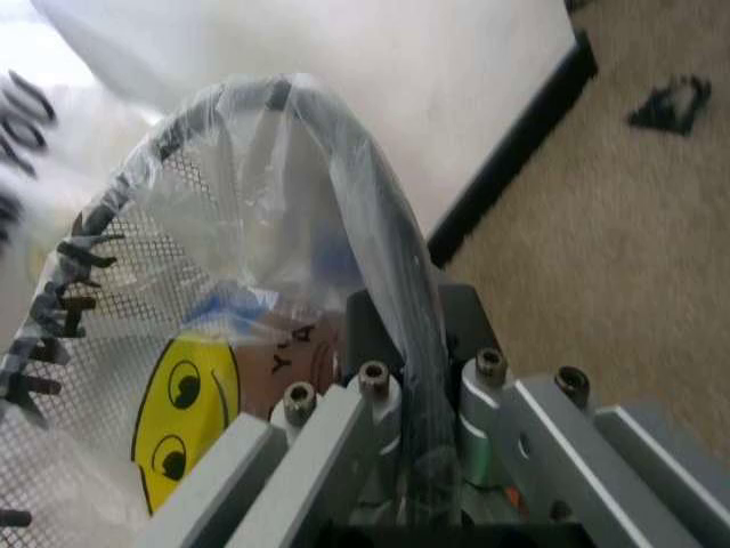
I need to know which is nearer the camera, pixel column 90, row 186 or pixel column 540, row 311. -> pixel column 90, row 186
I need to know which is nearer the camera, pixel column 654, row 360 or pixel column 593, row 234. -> pixel column 654, row 360
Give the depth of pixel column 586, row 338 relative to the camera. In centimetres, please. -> 37.8
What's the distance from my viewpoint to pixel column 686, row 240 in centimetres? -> 34.7
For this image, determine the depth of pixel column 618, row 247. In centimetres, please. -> 38.7
